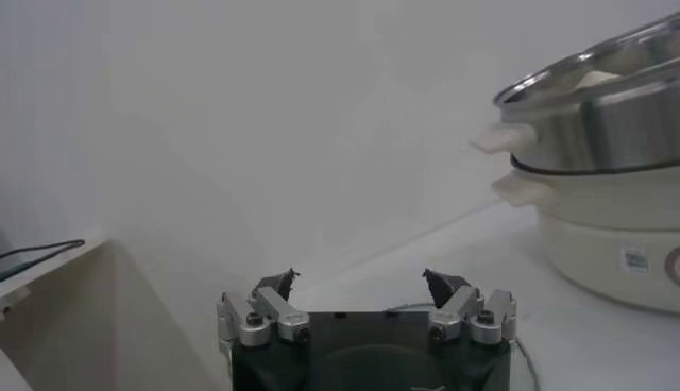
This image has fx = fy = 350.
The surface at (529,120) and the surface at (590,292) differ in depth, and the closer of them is the surface at (529,120).
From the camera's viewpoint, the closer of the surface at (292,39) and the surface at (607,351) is the surface at (607,351).
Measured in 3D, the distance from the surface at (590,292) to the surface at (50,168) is 84 cm.
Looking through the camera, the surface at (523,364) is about 33 cm away.
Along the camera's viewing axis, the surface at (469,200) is 66 cm out.
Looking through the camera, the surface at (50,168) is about 62 cm away.
